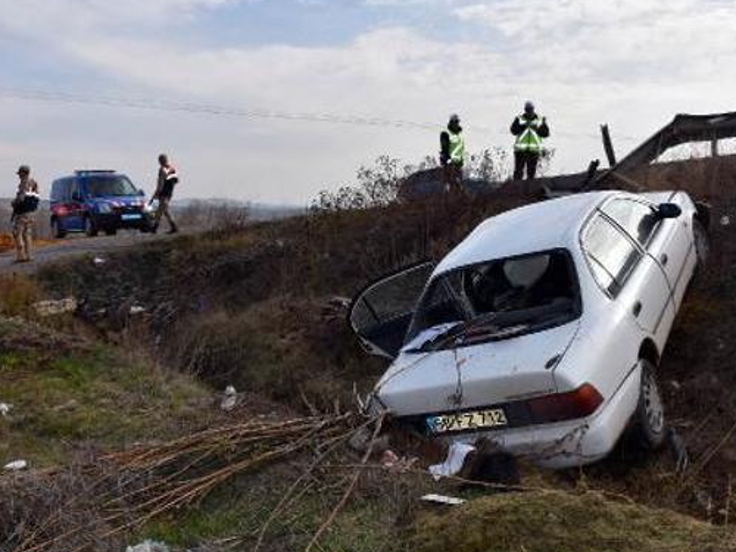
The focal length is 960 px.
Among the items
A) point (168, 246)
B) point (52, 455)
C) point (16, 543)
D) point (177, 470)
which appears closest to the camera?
point (16, 543)

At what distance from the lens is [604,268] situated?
665cm

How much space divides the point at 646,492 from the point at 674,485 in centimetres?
19

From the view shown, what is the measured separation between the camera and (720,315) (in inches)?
327

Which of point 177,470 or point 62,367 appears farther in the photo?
point 62,367

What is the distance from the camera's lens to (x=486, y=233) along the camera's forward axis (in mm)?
7752

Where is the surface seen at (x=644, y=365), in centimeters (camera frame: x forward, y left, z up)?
(624, -180, -59)

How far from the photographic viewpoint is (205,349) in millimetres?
11804

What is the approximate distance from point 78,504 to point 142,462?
62 cm

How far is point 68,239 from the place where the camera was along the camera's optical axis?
71.5ft

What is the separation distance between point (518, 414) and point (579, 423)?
0.36m

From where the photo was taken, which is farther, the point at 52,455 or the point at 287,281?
the point at 287,281

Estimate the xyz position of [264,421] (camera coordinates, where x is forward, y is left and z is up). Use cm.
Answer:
(733, 79, -111)

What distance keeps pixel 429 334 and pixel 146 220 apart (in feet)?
52.3

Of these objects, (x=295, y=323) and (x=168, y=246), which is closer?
(x=295, y=323)

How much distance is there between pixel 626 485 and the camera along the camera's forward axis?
19.3 ft

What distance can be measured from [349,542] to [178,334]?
8.14 meters

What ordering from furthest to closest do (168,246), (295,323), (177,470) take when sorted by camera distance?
(168,246) > (295,323) > (177,470)

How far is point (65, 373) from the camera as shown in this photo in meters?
10.1

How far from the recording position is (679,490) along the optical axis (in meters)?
5.70

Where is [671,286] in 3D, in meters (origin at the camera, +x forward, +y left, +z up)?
(7.49, -2.39, -0.08)

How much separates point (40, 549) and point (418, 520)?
201 centimetres

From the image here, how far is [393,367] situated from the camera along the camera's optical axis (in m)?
6.70
